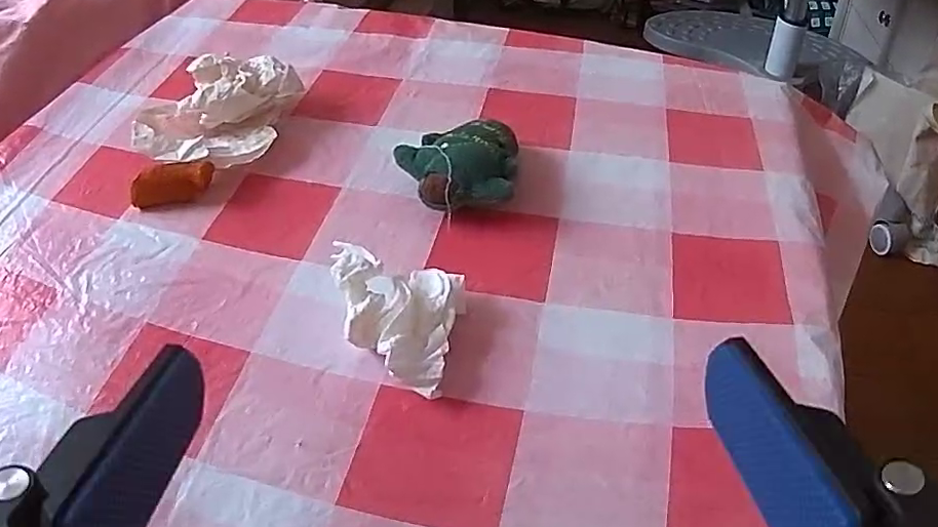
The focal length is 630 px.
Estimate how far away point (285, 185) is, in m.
0.332
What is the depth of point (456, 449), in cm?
21.5
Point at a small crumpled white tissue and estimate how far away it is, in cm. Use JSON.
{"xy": [400, 315], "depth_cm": 24.0}
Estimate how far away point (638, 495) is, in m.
0.195
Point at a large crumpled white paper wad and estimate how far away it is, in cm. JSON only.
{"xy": [224, 110], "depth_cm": 34.9}
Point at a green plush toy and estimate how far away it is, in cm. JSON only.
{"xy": [465, 161], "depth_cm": 30.5}
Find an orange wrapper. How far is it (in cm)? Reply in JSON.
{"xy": [172, 184], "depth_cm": 31.3}
